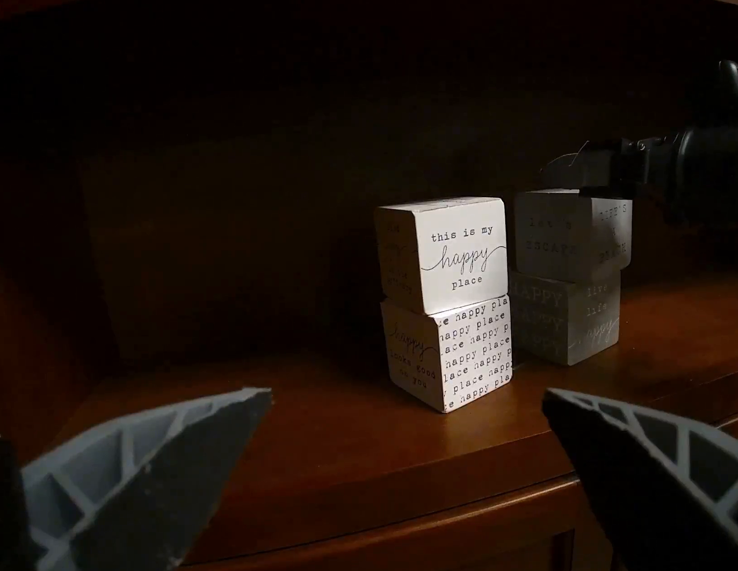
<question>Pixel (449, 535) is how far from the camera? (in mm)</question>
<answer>Maybe 276 millimetres.</answer>
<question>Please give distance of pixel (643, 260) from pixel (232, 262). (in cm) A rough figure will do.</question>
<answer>~57 centimetres</answer>
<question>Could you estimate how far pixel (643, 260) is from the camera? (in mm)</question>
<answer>I'd say 600 millimetres.</answer>
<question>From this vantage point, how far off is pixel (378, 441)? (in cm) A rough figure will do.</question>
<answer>Around 30 centimetres.</answer>
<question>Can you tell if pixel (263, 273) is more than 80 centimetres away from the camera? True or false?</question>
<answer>false</answer>
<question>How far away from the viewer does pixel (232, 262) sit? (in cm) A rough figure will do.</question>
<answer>52 centimetres.</answer>
